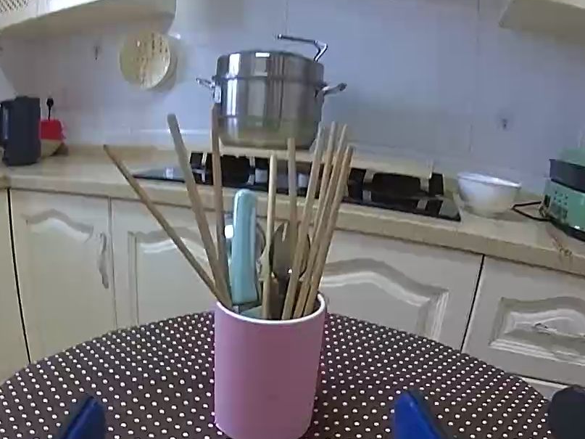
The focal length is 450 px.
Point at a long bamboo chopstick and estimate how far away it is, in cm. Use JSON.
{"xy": [201, 213], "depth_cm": 33.0}
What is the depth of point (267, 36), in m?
1.283
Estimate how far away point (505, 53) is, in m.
1.010
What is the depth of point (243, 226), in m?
0.348
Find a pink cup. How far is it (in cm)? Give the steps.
Location: (265, 360)
Edges: (214, 371), (318, 371)
Size in the image = 318 - 214 = 104 px
Actual size ≈ 7.6 cm
Depth = focal length * actual size / size in the image = 450 * 7.6 / 104 = 32.9 cm
